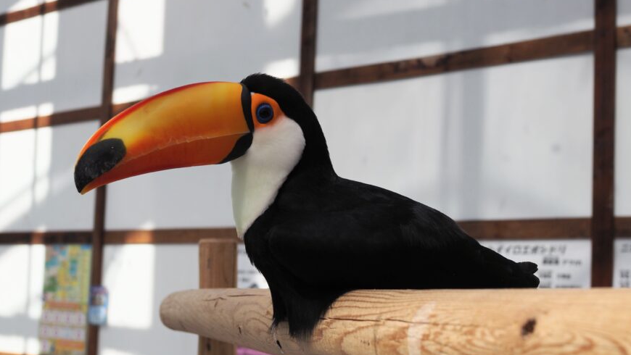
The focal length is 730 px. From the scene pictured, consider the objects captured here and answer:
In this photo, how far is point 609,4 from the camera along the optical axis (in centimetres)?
306

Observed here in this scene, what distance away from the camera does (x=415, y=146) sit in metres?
3.55

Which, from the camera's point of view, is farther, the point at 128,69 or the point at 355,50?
the point at 128,69

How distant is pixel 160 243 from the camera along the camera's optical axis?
4.48 m

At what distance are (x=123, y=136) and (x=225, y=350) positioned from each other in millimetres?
983

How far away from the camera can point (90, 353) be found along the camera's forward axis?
15.6 ft

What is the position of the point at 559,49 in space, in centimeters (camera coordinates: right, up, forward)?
(106, 55, 319)

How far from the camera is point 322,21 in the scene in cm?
390

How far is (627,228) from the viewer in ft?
9.74

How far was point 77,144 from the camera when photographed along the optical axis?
16.3 feet

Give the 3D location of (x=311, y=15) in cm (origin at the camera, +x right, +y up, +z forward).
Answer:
(-2, 86, 391)

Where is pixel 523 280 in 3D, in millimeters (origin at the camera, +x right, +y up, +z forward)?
(358, -177, 1266)

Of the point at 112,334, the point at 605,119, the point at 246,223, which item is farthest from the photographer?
the point at 112,334

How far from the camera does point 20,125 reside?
17.6ft

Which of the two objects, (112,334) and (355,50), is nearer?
(355,50)

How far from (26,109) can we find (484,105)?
3525 mm

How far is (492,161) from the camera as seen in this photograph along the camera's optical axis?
3.33 metres

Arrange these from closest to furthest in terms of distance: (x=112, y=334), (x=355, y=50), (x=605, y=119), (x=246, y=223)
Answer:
(x=246, y=223) < (x=605, y=119) < (x=355, y=50) < (x=112, y=334)

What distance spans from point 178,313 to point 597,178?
192 centimetres

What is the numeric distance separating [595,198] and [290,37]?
1.84m

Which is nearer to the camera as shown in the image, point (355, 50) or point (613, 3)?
point (613, 3)

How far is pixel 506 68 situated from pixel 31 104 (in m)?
3.56

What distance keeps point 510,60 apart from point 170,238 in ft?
7.43
